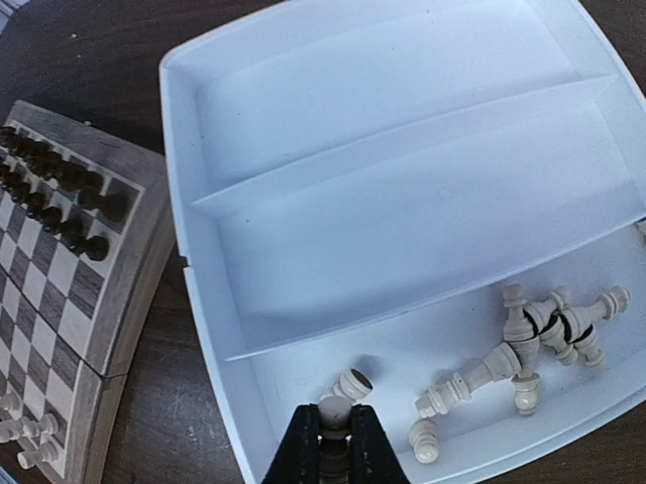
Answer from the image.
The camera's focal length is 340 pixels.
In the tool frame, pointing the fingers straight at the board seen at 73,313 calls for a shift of 17 cm to the left and 3 cm down.
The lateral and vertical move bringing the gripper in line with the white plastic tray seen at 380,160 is 3 cm to the right and 5 cm up.
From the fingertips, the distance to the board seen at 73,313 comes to 19 cm.
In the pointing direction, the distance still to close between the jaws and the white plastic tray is 12 cm.
